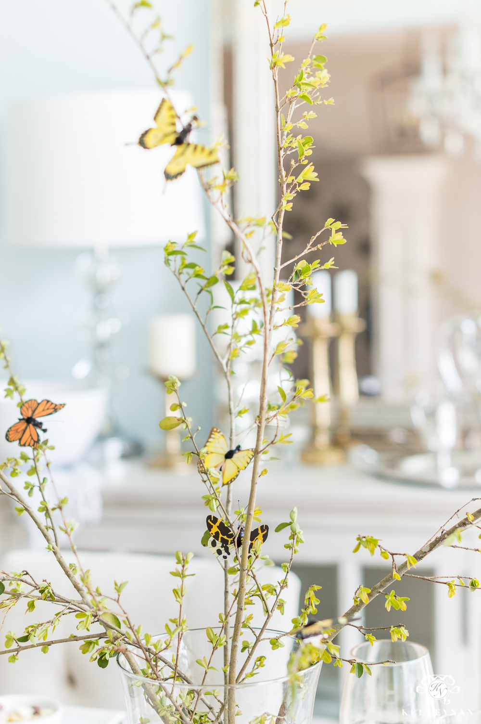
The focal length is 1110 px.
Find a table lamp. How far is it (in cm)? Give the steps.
Position in the image: (94, 190)
Opposite edges: (83, 95), (112, 431)
Apparent size = sqrt((112 - 83)^2 + (431 - 95)^2) = 337 px
True size ≈ 67.4 cm
Distance = focal length * true size / apparent size = 1110 * 67.4 / 337 = 222.0 cm
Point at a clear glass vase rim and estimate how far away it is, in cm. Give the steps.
Position in the image: (218, 686)
Opposite edges: (117, 665), (320, 665)
Apparent size = 320 - 117 = 203 px
True size ≈ 17.8 cm
Distance = focal length * true size / apparent size = 1110 * 17.8 / 203 = 97.3 cm
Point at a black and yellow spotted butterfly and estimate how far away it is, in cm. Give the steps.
Position in the image: (177, 140)
Opposite edges: (154, 116), (199, 168)
Apparent size = sqrt((199 - 154)^2 + (168 - 116)^2) = 69 px
True size ≈ 5.9 cm
Distance = focal length * true size / apparent size = 1110 * 5.9 / 69 = 94.9 cm
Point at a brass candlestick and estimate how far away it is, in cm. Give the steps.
Position in the image: (321, 388)
Opposite edges: (320, 318), (322, 463)
Apparent size = sqrt((322 - 320)^2 + (463 - 318)^2) = 145 px
True size ≈ 32.2 cm
Distance = focal length * true size / apparent size = 1110 * 32.2 / 145 = 246.5 cm
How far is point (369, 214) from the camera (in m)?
2.474
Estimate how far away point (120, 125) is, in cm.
219.9
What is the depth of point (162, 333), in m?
2.394
